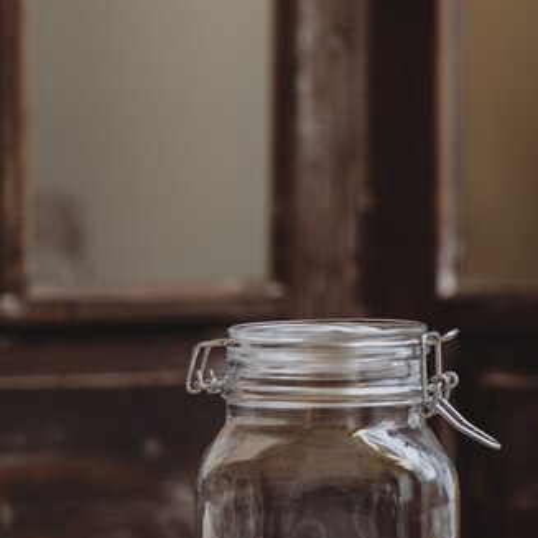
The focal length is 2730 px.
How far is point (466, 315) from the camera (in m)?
1.69
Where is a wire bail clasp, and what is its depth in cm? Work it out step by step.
Pixel: (445, 389)
Edge pixels: (423, 336), (489, 448)
Size in the image = √((489 - 423)² + (448 - 336)²) = 130 px
Physical size ≈ 5.7 cm
Depth = focal length × physical size / size in the image = 2730 × 5.7 / 130 = 119.7 cm
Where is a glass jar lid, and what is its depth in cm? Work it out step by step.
Pixel: (331, 369)
Edge pixels: (193, 359), (456, 375)
Size in the image = √((456 - 193)² + (375 - 359)²) = 263 px
Physical size ≈ 11.2 cm
Depth = focal length × physical size / size in the image = 2730 × 11.2 / 263 = 116.3 cm
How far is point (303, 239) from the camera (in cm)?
169.3
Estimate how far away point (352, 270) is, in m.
1.69
